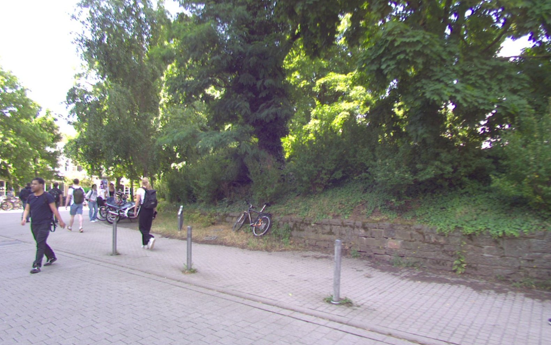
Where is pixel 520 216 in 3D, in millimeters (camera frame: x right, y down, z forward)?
(3962, 691, 5683)

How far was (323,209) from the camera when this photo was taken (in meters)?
8.62

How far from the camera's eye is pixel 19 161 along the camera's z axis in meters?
32.9

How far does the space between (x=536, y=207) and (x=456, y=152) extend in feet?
5.52

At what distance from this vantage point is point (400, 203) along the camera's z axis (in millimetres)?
7435

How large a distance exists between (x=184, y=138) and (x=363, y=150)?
4924 millimetres

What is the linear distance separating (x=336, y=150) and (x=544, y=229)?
6.11 m

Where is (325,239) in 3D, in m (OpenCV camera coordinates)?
(1.17, 1.52, 8.10)

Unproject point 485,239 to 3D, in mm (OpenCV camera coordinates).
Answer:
(3421, 1071, 5699)

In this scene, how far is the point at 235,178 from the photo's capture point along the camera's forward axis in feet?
44.1

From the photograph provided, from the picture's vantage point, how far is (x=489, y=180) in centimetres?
699

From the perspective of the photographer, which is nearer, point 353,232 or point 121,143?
point 353,232

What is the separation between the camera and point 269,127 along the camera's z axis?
444 inches

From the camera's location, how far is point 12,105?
33.6m

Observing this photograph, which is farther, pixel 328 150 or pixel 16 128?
pixel 16 128

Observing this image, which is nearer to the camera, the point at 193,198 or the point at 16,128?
the point at 193,198

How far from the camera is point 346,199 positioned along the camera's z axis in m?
8.80

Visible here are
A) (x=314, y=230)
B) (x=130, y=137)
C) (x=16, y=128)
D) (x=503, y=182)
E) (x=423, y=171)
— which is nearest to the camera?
(x=503, y=182)

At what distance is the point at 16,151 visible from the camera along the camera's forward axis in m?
33.0

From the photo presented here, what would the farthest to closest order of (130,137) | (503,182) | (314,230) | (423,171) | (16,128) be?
(16,128)
(130,137)
(314,230)
(423,171)
(503,182)

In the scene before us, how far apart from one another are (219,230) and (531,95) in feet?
28.0

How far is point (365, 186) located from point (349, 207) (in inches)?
35.8

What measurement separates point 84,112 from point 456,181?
14.4m
